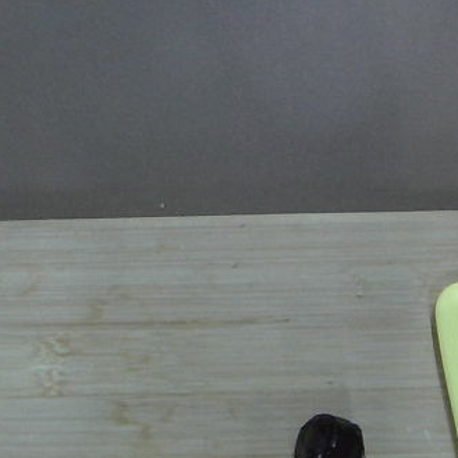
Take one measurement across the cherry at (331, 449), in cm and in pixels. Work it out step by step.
Physical span ≈ 2.4 cm
Endpoints: (294, 449), (364, 449)
Span in the image = 364 - 294 = 70 px
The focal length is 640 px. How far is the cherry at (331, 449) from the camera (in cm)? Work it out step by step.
Depth = focal length * physical span / span in the image = 640 * 2.4 / 70 = 21.9 cm
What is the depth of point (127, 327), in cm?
23.8
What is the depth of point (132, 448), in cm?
23.2
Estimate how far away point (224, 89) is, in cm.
26.5
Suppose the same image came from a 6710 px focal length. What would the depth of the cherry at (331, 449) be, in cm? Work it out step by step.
Depth = focal length * physical span / span in the image = 6710 * 2.4 / 70 = 230.1 cm
